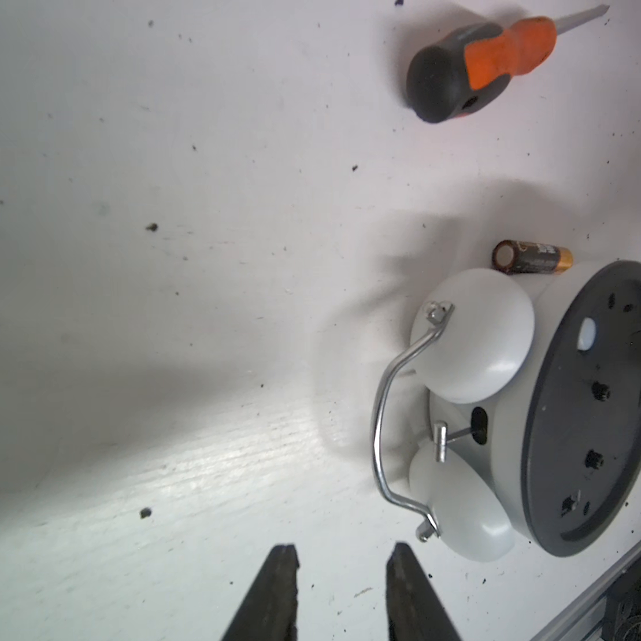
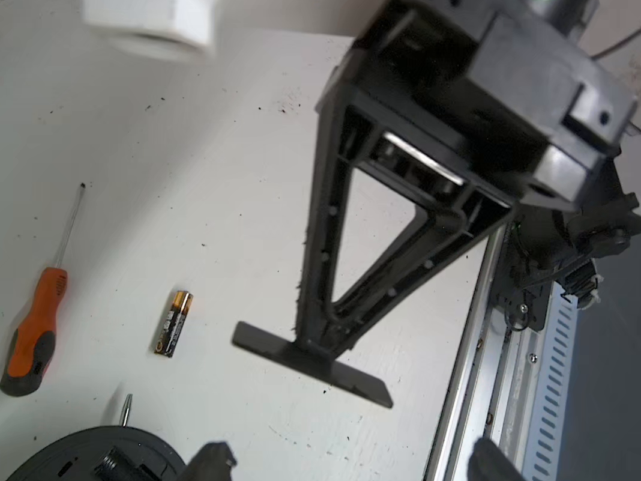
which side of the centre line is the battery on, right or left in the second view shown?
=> left
